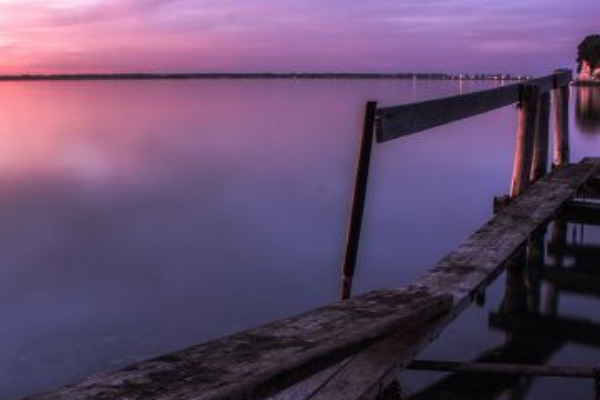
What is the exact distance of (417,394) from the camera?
716cm

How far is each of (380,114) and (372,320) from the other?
2214 mm

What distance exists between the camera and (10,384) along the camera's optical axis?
25.3ft

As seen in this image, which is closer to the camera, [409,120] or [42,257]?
[409,120]

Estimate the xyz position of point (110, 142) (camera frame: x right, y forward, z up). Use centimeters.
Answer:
(-1037, 4038, 312)

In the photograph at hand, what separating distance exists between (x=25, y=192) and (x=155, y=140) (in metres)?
18.7

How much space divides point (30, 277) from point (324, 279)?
496 cm

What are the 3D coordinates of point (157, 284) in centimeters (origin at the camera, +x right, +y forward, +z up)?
(-235, 1197, -139)

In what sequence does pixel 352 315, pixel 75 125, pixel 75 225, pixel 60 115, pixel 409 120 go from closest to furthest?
pixel 352 315
pixel 409 120
pixel 75 225
pixel 75 125
pixel 60 115

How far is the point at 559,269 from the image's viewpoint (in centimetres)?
1317

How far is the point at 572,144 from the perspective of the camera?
3879 centimetres

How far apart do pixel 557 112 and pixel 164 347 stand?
10757 millimetres

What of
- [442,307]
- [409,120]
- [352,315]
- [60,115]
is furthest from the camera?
[60,115]

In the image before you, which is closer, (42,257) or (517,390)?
(517,390)

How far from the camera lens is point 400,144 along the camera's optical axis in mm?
38412

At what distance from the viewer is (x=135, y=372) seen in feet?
8.80

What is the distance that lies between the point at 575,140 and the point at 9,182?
96.8 ft

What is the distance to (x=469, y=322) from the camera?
390 inches

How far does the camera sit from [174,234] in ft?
54.0

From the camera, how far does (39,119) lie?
61474 millimetres

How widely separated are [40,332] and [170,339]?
1759mm

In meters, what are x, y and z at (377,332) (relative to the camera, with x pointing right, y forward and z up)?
(0.43, 3.98, -0.73)

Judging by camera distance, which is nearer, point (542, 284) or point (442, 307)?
point (442, 307)
